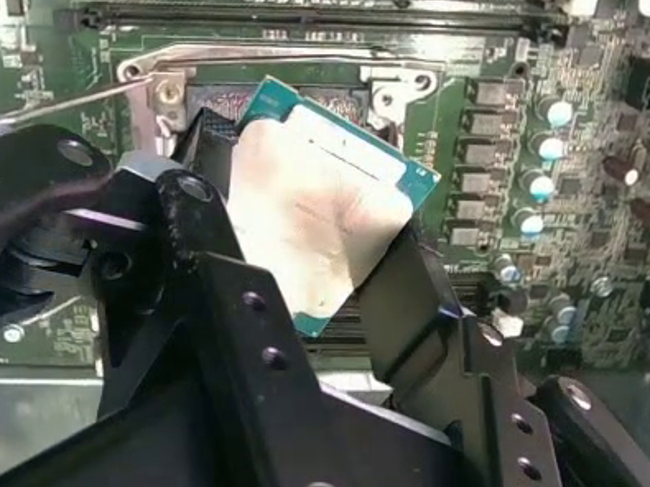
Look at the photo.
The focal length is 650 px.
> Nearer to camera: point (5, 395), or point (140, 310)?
Point (140, 310).
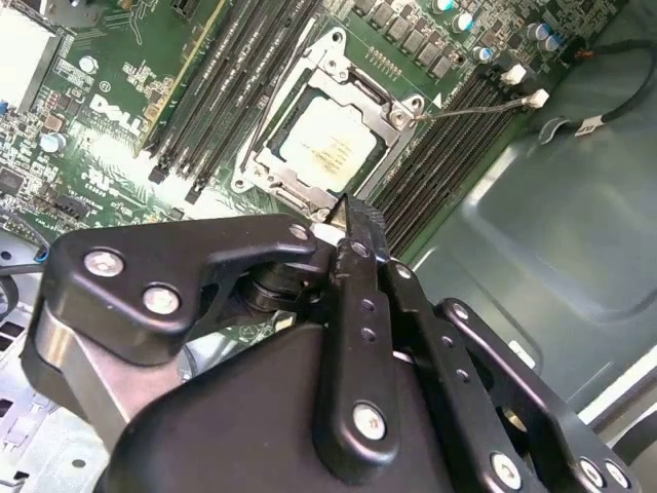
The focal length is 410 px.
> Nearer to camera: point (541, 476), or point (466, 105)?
Point (541, 476).
